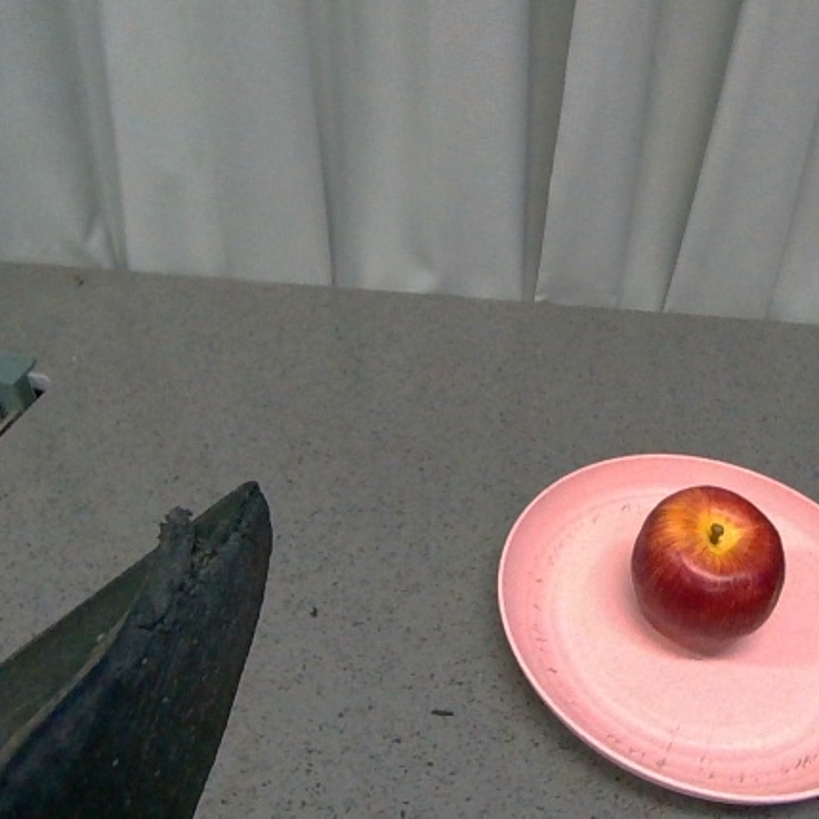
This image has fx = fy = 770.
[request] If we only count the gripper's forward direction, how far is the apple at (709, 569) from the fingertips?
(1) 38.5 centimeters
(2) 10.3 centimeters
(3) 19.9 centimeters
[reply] 3
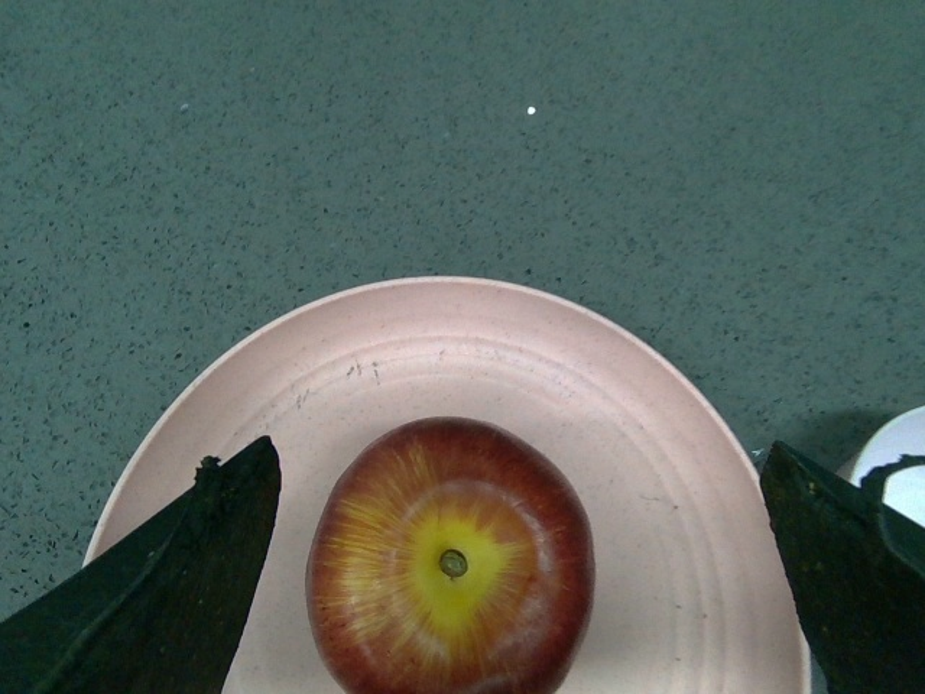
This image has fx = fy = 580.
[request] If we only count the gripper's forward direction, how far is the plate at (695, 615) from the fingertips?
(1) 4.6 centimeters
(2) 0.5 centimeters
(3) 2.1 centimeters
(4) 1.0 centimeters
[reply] 1
